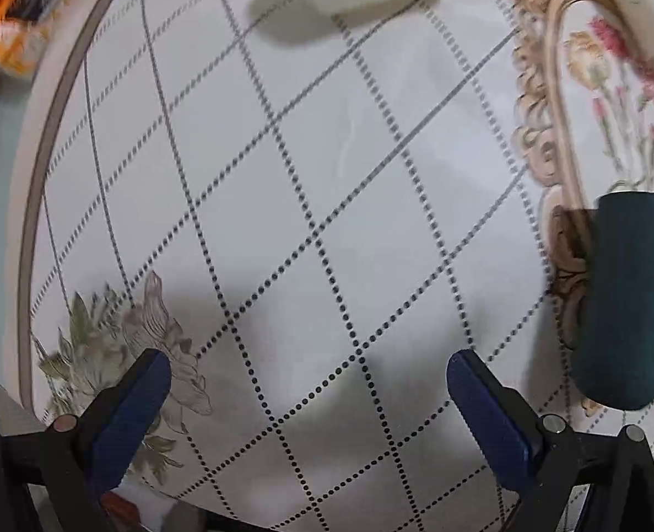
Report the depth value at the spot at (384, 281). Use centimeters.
26.3 cm, roughly.
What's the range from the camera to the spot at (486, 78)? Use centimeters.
About 24.9 cm from the camera.
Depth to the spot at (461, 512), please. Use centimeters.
About 26.8 cm from the camera.
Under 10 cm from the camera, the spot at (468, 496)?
No
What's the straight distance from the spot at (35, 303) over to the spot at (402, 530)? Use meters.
approx 0.485 m
